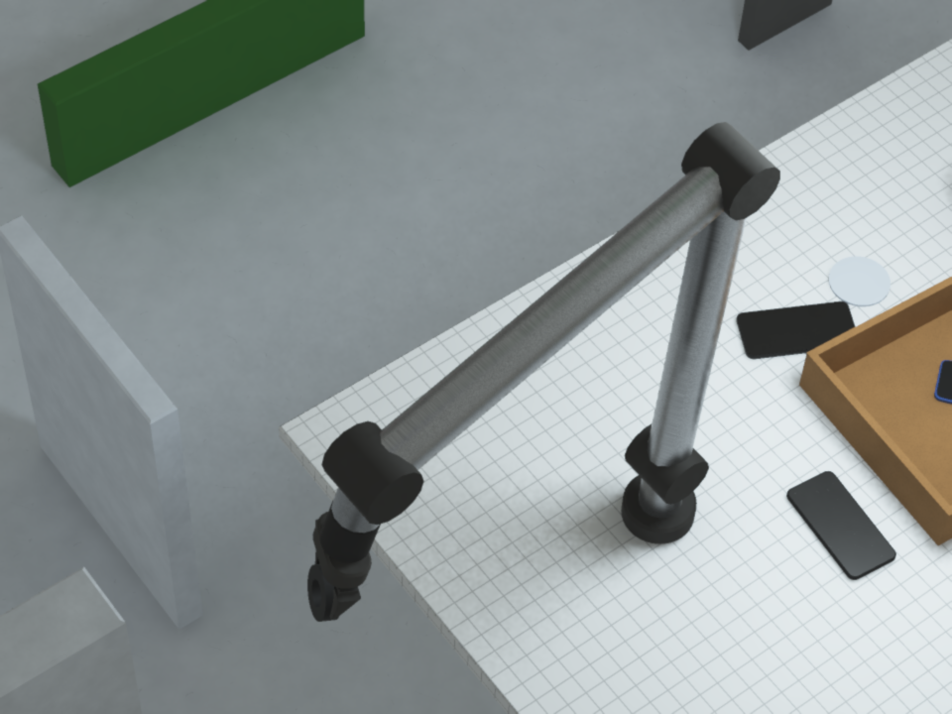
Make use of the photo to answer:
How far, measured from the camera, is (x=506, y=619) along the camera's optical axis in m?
3.045

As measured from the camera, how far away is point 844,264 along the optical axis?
339.2cm

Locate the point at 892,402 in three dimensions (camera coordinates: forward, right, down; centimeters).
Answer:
(325.7, 56.3, 6.1)

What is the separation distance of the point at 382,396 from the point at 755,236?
0.597m

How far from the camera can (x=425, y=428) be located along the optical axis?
2.484m

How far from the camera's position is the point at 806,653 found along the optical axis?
303.0 cm

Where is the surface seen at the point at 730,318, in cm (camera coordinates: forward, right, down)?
(333.4, 35.2, -5.3)

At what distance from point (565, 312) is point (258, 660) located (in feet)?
5.513

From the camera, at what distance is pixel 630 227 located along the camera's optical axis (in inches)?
100.84

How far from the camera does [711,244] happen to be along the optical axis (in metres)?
2.662

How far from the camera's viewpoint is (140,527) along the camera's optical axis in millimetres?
3939

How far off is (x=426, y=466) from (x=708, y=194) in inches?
29.71

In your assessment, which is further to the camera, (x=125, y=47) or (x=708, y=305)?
(x=125, y=47)

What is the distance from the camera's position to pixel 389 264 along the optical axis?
178.87 inches

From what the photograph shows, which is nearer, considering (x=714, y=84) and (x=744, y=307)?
(x=744, y=307)

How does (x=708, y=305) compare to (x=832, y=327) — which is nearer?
(x=708, y=305)

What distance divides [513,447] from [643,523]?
216 millimetres
